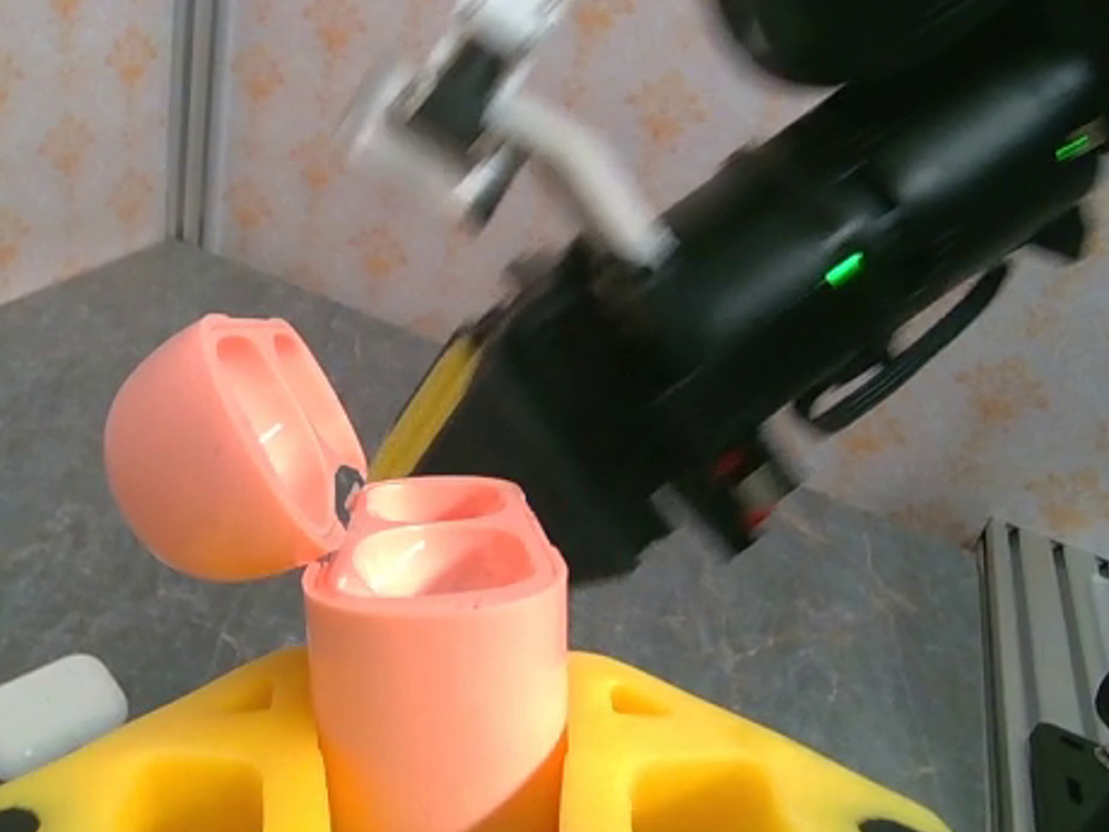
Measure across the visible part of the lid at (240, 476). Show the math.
True size ≈ 1.9 cm
Edges: (172, 339), (287, 570)
Size in pixels = √((287 − 172)² + (570 − 339)²) = 258 px
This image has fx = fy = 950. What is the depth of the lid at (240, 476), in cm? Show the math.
Depth = focal length × true size / size in pixels = 950 × 1.9 / 258 = 7.0 cm
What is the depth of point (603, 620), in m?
0.529
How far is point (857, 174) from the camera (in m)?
0.210
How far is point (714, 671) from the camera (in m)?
0.508
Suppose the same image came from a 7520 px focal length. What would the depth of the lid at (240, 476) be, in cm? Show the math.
Depth = focal length × true size / size in pixels = 7520 × 1.9 / 258 = 55.4 cm
